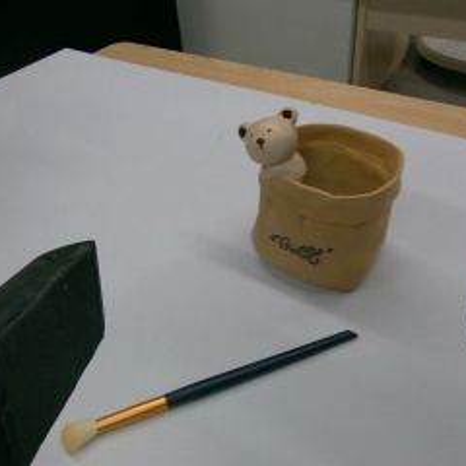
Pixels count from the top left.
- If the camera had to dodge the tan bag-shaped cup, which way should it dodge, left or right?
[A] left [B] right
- [A] left
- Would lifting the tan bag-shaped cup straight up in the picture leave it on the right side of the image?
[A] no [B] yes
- [B] yes
